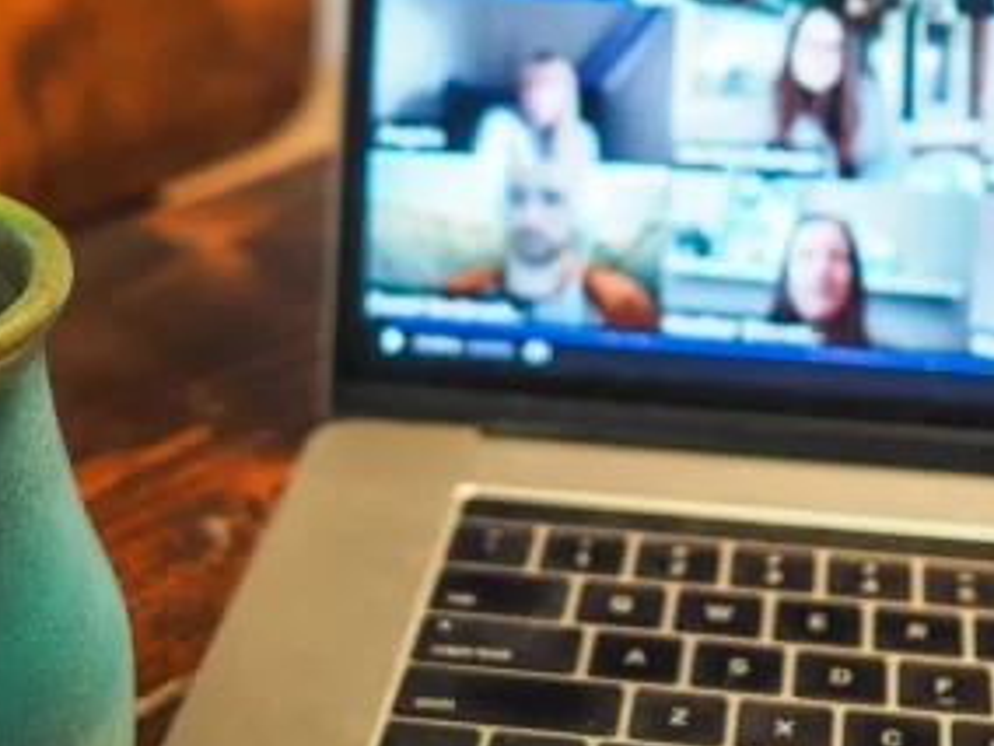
[request] Judge whether the spot at pixel [344, 506] lies more than 200 centimeters away from the camera.
[reply] no
[request] Judge whether the spot at pixel [281, 285] lies more than 70 centimeters away from the camera.
[reply] yes
[request] Judge whether the keyboard key at [509, 702] lies more than 100 centimeters away from the camera.
[reply] no
[request] Judge whether the spot at pixel [491, 576] lies more than 90 centimeters away from the camera.
[reply] no
[request] Judge whether the spot at pixel [260, 712] lies more than 30 centimeters away from the camera.
[reply] yes
[request] How far does the spot at pixel [344, 506] sit from the keyboard key at [509, 702]? Round it.
[reply] They're about 8 centimeters apart.
[request] How much is the distance from the spot at pixel [281, 285] to the spot at pixel [260, 712]? Round it.
[reply] Estimated: 24 centimeters.
